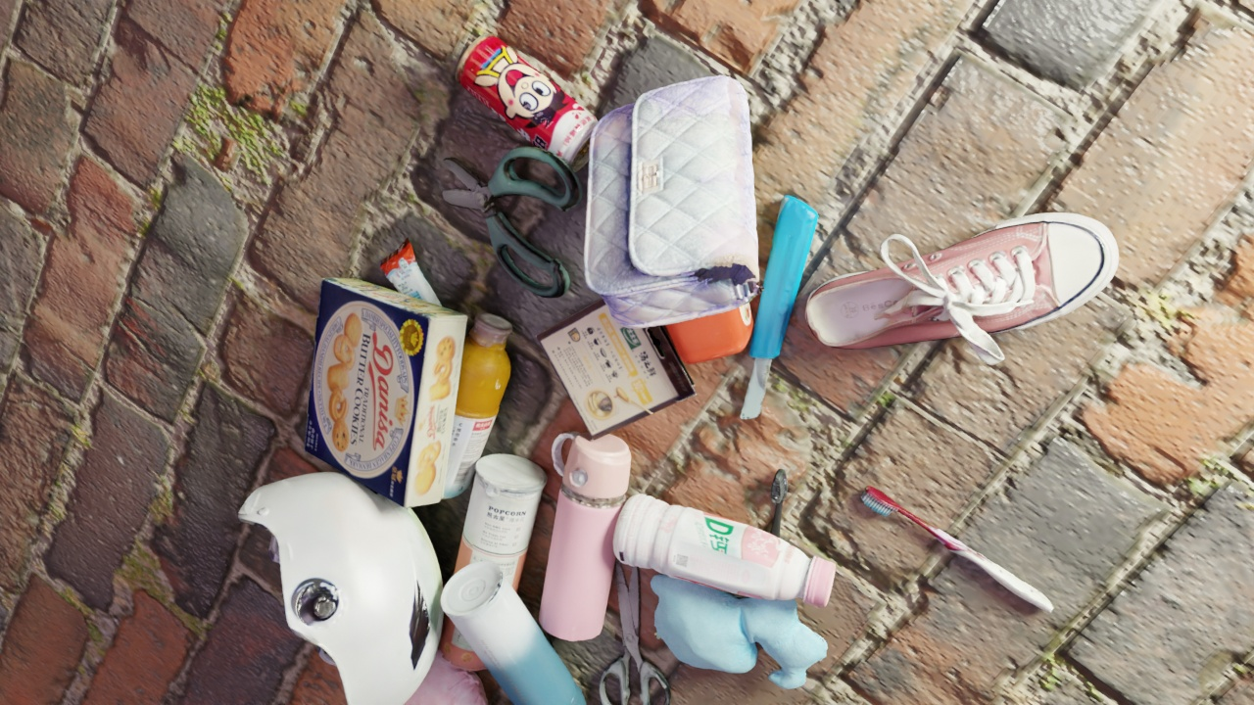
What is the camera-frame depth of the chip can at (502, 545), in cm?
90.5
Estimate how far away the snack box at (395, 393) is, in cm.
86.2
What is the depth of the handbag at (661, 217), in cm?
71.2
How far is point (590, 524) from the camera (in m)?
0.84
